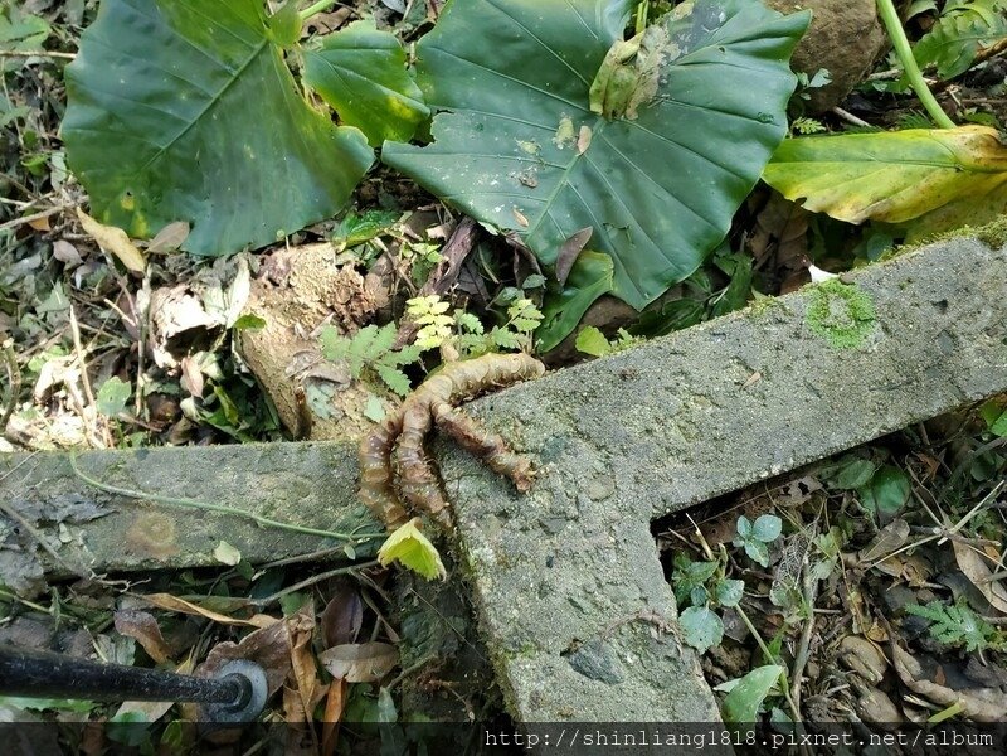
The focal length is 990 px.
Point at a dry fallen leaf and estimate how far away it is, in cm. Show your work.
Position in the image: (305, 659)
Edge pixels: (301, 609), (310, 720)
Apparent span = √((310 − 301)² + (720 − 609)²) = 111 px
Actual span ≈ 10.3 cm
Distance from the camera = focal length × actual span / apparent span = 990 × 10.3 / 111 = 91.9 cm
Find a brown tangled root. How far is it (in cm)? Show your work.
Position in the image: (414, 427)
Edge pixels: (368, 507), (526, 354)
Apparent span = √((526 − 368)² + (507 − 354)²) = 220 px
Actual span ≈ 19.7 cm
Distance from the camera = focal length × actual span / apparent span = 990 × 19.7 / 220 = 88.7 cm
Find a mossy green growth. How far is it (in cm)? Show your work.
Position in the image: (840, 314)
Edge pixels: (813, 289), (866, 338)
Apparent span = √((866 − 813)² + (338 − 289)²) = 72 px
Actual span ≈ 6.9 cm
Distance from the camera = focal length × actual span / apparent span = 990 × 6.9 / 72 = 94.9 cm
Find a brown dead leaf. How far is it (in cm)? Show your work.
Position in the image: (204, 612)
Edge pixels: (140, 596), (273, 624)
Apparent span = √((273 − 140)² + (624 − 596)²) = 136 px
Actual span ≈ 12.8 cm
Distance from the camera = focal length × actual span / apparent span = 990 × 12.8 / 136 = 93.2 cm
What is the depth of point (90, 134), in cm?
105.6
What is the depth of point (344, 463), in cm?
94.5
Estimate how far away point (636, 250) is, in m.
1.076
